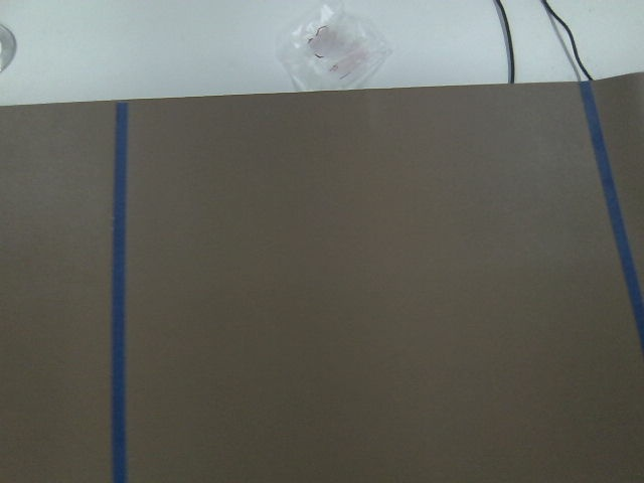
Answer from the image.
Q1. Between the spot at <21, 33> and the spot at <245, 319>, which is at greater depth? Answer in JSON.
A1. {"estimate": "spot at <21, 33>"}

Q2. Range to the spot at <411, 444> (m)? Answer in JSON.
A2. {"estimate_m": 0.335}

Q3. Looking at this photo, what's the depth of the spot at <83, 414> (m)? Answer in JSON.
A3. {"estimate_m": 0.334}

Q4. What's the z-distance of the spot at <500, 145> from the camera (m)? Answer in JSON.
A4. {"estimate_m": 0.387}

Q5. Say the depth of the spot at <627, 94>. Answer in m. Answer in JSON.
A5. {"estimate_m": 0.401}

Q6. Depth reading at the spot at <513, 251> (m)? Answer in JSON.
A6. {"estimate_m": 0.367}

